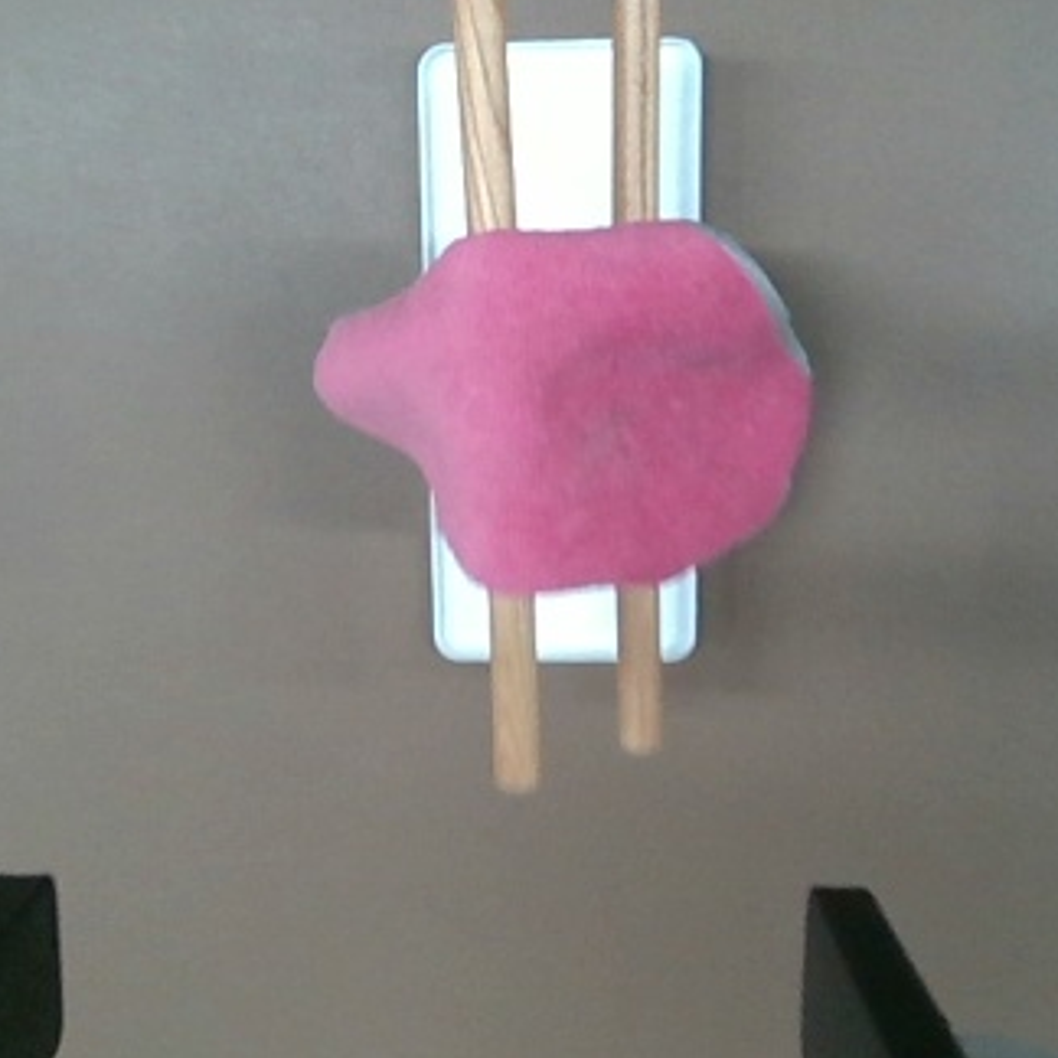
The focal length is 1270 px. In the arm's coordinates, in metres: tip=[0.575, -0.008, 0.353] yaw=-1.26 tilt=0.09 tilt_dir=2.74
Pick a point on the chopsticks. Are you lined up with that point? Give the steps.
Chopsticks: pixel (514, 693)
Spot straight below the gripper: (524, 572)
Offset right in the picture ≈ -0.003 m
Offset up in the picture ≈ -0.040 m
Picture right, in the arm's axes = (cos(yaw), sin(yaw)) = (cos(-1.26), sin(-1.26)) = (0.306, -0.952)
Picture up, in the arm's axes = (-sin(yaw), cos(yaw)) = (0.952, 0.306)
Move = offset right × picture right + offset up × picture up = -0.003 × (0.306, -0.952) + (-0.040) × (0.952, 0.306) = (-0.039, -0.009) m
Target = tip + move = (0.575, -0.008) + (-0.039, -0.009) = (0.536, -0.017) m
Length of the move = √((-0.039)² + (-0.009)²) = 0.040 m
Lined up (within 0.02 m)? 0.040 ≥ 0.02, so no
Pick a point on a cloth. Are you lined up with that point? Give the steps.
Cloth: pixel (579, 442)
Spot straight below the gripper: (524, 572)
Offset right in the picture ≈ 0.018 m
Offset up in the picture ≈ 0.038 m
Picture right, in the arm's axes = (cos(yaw), sin(yaw)) = (cos(-1.26), sin(-1.26)) = (0.306, -0.952)
Picture up, in the arm's axes = (-sin(yaw), cos(yaw)) = (0.952, 0.306)
Move = offset right × picture right + offset up × picture up = 0.018 × (0.306, -0.952) + 0.038 × (0.952, 0.306) = (0.042, -0.006) m
Target = tip + move = (0.575, -0.008) + (0.042, -0.006) = (0.617, -0.014) m
Length of the move = √(0.042² + (-0.006)²) = 0.042 m
Lined up (within 0.02 m)? 0.042 ≥ 0.02, so no
